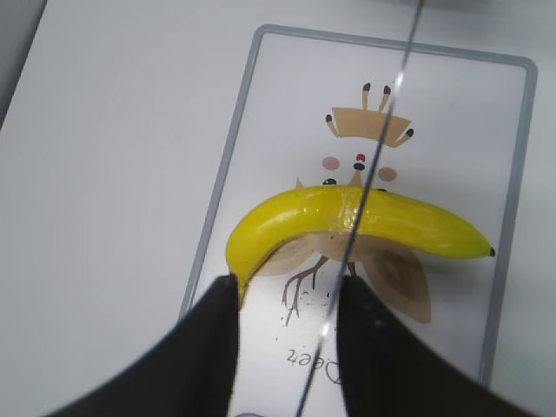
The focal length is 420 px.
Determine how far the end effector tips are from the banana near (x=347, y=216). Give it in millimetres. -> approx. 179 mm
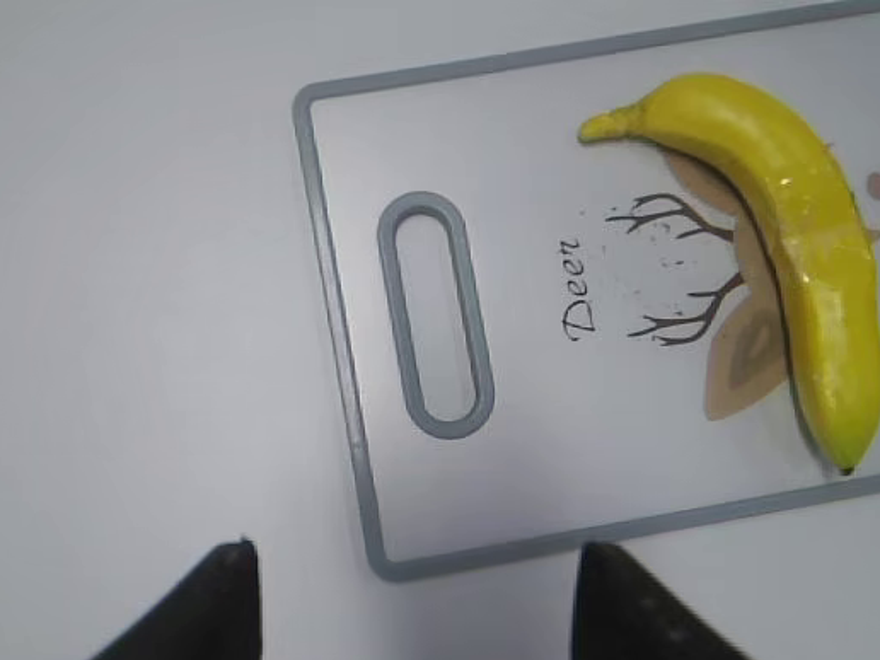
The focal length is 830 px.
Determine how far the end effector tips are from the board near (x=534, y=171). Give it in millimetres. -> approx. 298 mm
